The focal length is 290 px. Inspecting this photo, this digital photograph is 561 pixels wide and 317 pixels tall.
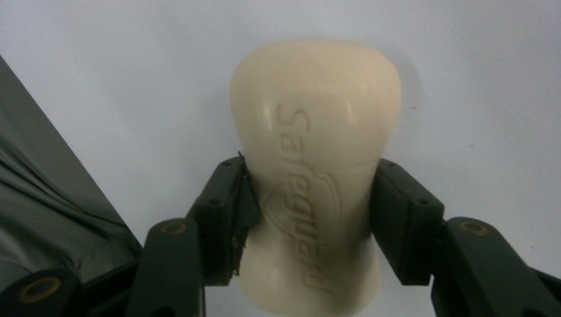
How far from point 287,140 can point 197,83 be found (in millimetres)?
48

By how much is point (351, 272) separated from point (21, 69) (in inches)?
5.51

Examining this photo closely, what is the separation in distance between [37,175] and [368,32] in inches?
8.79

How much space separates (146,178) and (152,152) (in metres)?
0.01

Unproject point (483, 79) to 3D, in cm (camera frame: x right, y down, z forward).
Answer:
(6.3, -2.4, 8.7)

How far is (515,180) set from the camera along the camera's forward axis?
0.310 ft

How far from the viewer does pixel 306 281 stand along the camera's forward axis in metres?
0.08

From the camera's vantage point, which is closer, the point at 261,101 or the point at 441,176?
the point at 261,101

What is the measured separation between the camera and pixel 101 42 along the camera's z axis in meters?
0.10

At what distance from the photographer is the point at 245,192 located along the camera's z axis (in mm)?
81

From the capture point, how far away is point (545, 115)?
88 millimetres

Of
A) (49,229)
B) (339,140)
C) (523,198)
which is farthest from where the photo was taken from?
(49,229)

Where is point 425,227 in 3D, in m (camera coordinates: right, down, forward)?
(0.033, 0.016, 0.065)

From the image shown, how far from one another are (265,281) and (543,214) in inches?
3.77

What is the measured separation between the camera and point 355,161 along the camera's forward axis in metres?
0.07

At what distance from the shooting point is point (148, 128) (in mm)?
109

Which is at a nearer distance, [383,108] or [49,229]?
[383,108]

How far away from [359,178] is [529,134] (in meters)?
0.06

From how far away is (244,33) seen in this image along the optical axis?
0.309 feet

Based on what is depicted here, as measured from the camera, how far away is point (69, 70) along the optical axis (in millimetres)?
107

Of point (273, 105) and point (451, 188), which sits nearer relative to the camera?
point (273, 105)

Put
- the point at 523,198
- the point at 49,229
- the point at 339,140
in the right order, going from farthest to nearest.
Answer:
the point at 49,229 > the point at 523,198 > the point at 339,140

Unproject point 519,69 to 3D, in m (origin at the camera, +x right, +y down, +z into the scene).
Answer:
(0.072, -0.027, 0.085)
